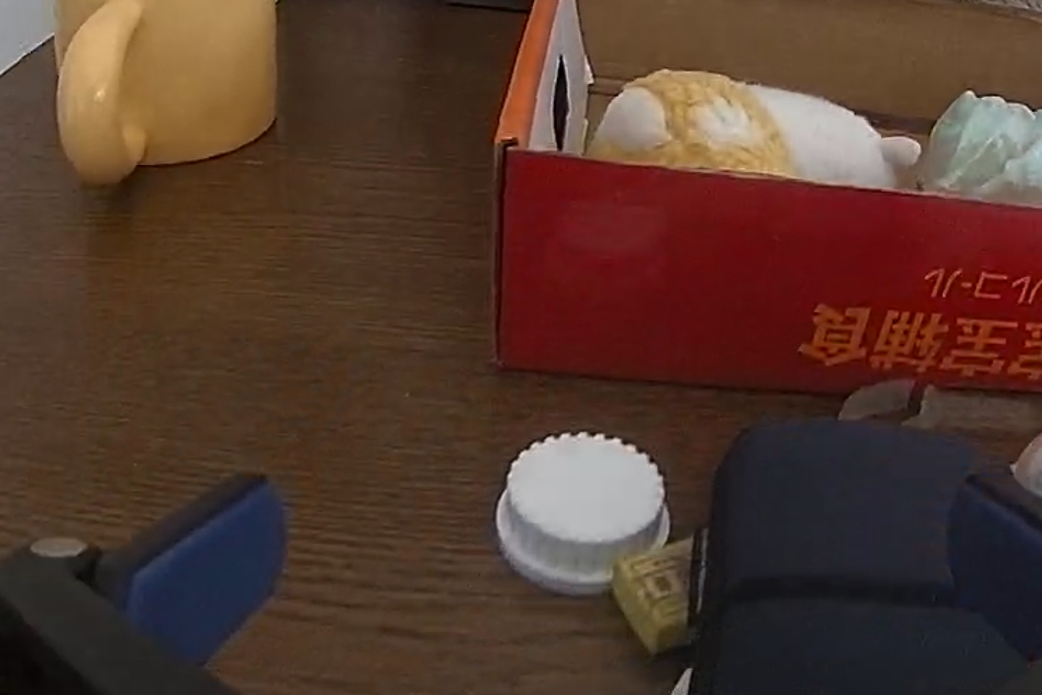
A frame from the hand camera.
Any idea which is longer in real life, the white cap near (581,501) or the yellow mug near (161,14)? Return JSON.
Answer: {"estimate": "yellow mug"}
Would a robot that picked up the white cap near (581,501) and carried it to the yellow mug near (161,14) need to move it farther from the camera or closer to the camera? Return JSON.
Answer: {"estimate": "farther"}
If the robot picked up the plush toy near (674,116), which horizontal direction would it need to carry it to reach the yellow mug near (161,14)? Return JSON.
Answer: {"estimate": "left"}
